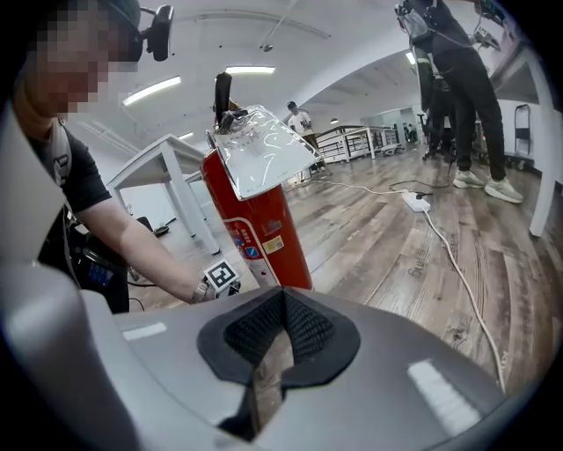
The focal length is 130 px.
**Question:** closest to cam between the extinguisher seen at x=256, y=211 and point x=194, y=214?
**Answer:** The extinguisher seen at x=256, y=211

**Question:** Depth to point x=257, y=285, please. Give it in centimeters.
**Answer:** 45.4cm

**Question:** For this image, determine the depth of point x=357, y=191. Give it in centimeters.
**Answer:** 100.2cm

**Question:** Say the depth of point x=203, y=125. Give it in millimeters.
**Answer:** 4111mm

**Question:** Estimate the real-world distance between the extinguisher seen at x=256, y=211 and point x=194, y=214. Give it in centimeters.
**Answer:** 67.9cm

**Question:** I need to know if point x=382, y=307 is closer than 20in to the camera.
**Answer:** Yes

